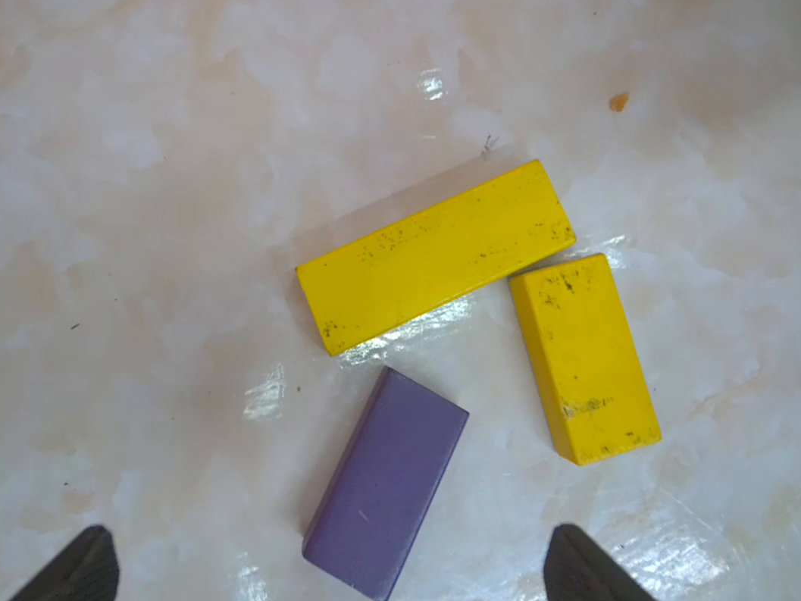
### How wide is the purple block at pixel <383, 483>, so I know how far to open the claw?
1.2 inches

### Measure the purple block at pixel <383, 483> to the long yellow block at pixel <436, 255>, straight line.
2.7 inches

